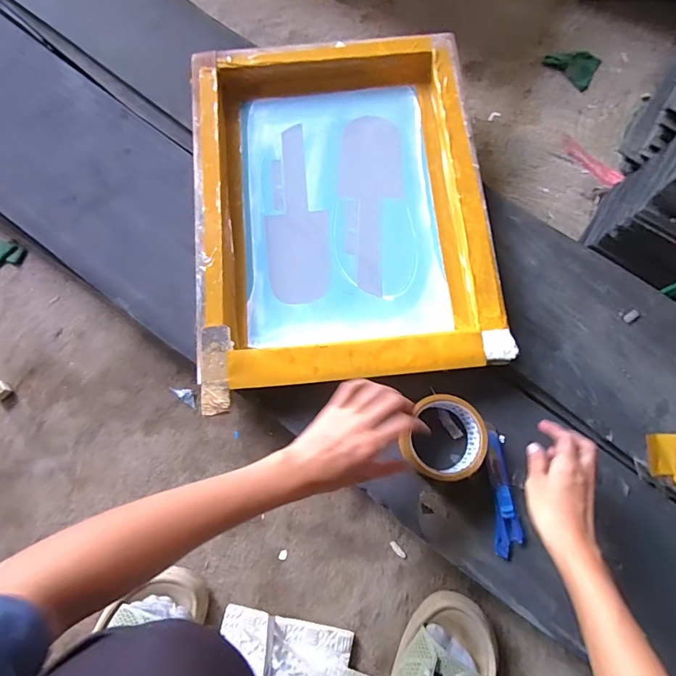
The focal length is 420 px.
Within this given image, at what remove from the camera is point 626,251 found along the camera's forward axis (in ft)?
1.758

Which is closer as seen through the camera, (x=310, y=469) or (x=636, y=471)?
(x=310, y=469)

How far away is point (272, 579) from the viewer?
1.700 feet

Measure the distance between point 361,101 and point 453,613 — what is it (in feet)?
2.230

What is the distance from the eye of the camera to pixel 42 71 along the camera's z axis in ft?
2.066

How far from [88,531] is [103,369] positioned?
0.339 meters

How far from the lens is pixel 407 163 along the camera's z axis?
592 millimetres

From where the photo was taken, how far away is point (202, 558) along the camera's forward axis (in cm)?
52.3

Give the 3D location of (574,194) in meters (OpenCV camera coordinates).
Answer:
(0.362, -0.221, 0.647)

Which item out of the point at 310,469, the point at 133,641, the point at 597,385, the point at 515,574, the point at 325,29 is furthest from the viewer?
the point at 325,29

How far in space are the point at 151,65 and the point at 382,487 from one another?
0.710 meters

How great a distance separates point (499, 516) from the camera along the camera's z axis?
0.480 meters

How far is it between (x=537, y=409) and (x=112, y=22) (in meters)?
0.855

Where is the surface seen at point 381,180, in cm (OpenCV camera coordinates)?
(6.0, -21.8, 58.6)

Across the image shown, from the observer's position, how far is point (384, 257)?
555 mm

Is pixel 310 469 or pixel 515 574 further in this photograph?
pixel 515 574

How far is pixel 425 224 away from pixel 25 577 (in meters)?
0.528

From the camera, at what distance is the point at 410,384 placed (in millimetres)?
526

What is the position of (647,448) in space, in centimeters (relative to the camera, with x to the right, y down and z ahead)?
(35.6, 12.7, 48.5)

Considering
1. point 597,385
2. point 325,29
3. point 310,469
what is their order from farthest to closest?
point 325,29, point 597,385, point 310,469

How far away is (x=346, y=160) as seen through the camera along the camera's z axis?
1.947 feet

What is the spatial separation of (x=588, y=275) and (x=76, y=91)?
0.771 metres

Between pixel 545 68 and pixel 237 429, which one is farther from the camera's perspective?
pixel 545 68
